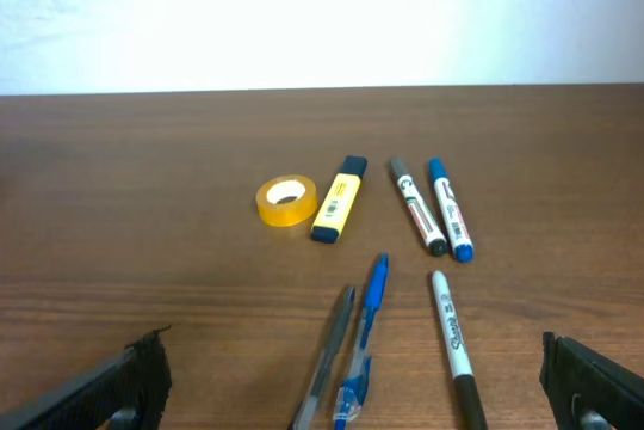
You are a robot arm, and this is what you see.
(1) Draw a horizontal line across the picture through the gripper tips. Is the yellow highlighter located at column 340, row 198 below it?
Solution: no
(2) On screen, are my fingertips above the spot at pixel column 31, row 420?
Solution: yes
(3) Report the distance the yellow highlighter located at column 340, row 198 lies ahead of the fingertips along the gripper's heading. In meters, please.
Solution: 0.260 m
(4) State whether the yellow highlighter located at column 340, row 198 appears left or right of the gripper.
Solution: left
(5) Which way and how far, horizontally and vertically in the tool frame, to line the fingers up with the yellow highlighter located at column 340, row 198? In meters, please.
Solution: left by 0.019 m / down by 0.065 m
